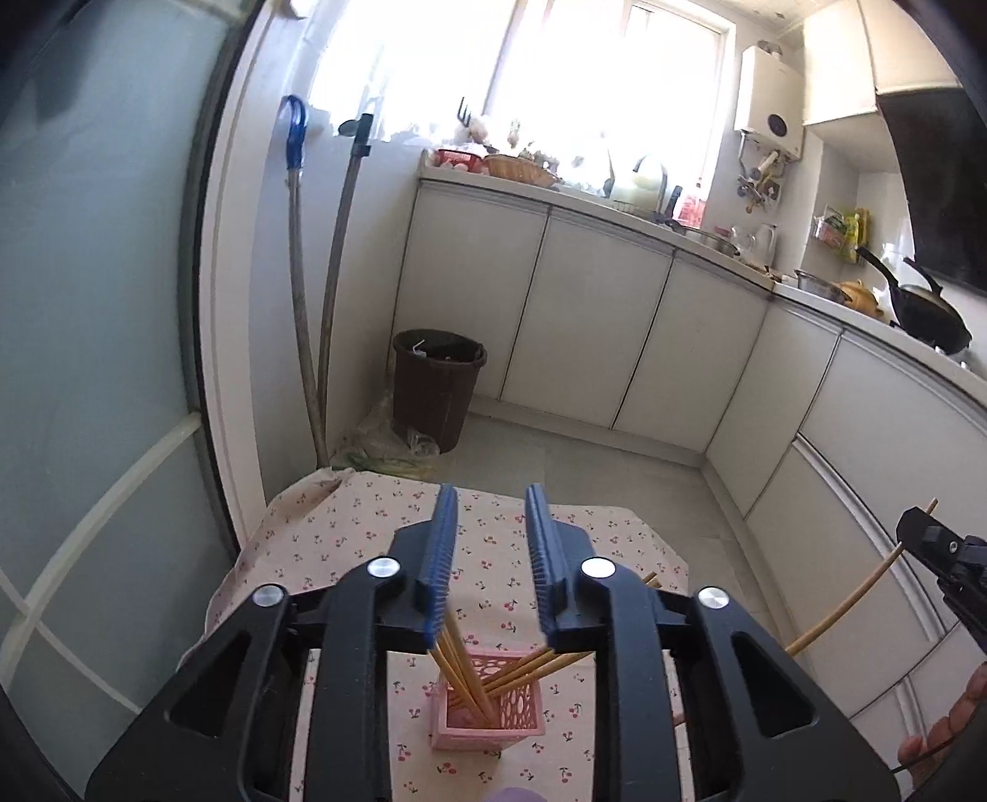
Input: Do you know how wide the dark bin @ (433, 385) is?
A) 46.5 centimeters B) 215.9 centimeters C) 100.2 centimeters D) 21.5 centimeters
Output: D
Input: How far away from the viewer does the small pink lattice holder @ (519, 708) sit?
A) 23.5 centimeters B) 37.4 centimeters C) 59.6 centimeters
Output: A
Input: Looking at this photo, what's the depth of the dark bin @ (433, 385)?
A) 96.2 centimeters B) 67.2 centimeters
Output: A
